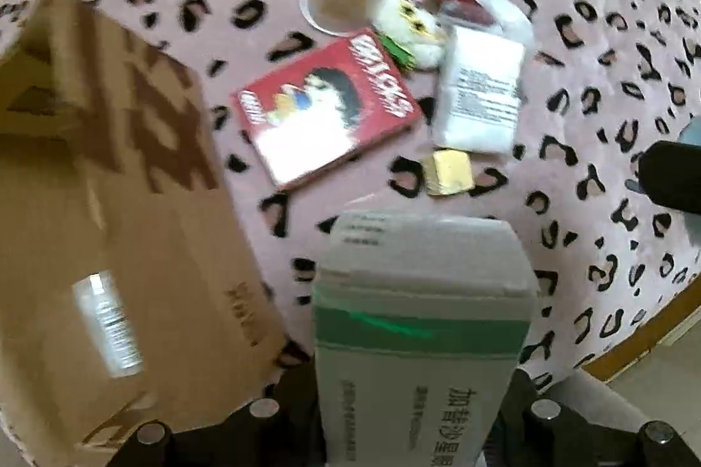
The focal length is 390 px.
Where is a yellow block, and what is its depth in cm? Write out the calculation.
Location: (448, 172)
Opposite edges: (424, 176), (471, 168)
Apparent span = sqrt((471 - 424)^2 + (176 - 168)^2) = 48 px
Physical span: about 3.8 cm
Depth = focal length * physical span / apparent span = 390 * 3.8 / 48 = 30.9 cm
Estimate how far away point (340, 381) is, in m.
0.070
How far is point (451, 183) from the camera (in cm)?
29.5
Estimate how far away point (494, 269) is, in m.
0.067
